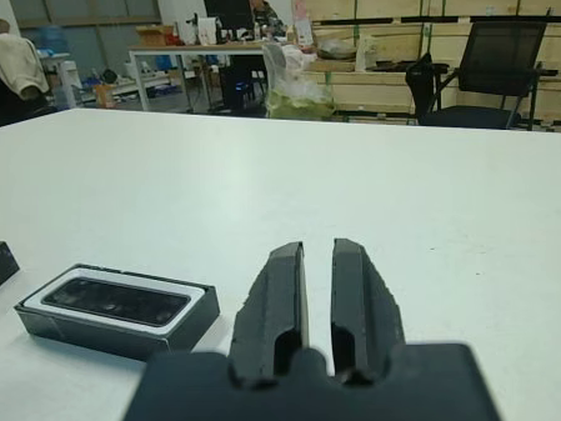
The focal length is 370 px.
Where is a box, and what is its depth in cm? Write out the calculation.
Pixel: (51, 312)
Endpoints: (27, 298), (208, 328)
Apparent size = sqrt((208 - 27)^2 + (328 - 298)^2) = 183 px
Actual size: about 11.1 cm
Depth = focal length * actual size / apparent size = 370 * 11.1 / 183 = 22.4 cm
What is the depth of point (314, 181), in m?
0.434
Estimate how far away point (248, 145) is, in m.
0.574
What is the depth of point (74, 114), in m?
0.820
